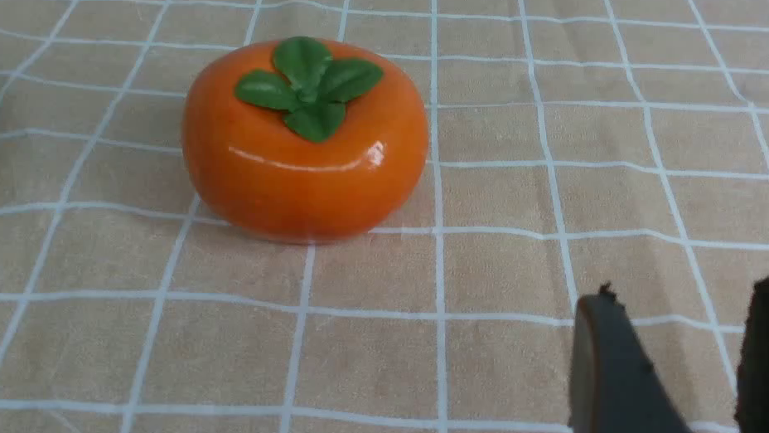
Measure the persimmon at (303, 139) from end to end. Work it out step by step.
True size ≈ 8.6 cm
Endpoints: (182, 139), (428, 139)
Size in the image = 428 - 182 = 246 px
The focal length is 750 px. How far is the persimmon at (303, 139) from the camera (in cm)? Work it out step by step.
Depth = focal length · true size / size in the image = 750 · 8.6 / 246 = 26.2 cm
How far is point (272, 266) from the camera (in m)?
0.275
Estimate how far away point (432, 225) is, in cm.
29.4
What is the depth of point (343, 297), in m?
0.267
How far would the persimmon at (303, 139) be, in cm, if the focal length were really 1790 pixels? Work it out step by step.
Depth = focal length · true size / size in the image = 1790 · 8.6 / 246 = 62.6 cm
